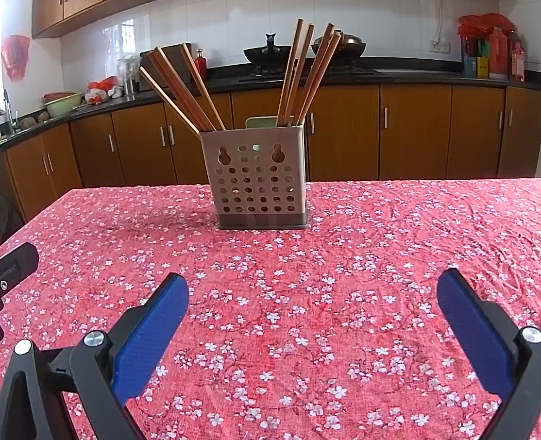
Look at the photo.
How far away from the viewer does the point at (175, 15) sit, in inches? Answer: Approx. 66.7 in.
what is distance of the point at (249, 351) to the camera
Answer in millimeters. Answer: Approx. 244 mm.
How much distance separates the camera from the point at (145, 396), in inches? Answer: Approx. 8.0 in.
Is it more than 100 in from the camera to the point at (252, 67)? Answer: No.
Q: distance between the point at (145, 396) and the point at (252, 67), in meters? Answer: Approx. 1.987 m.
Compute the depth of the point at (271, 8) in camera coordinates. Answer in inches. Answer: Approx. 64.1 in.
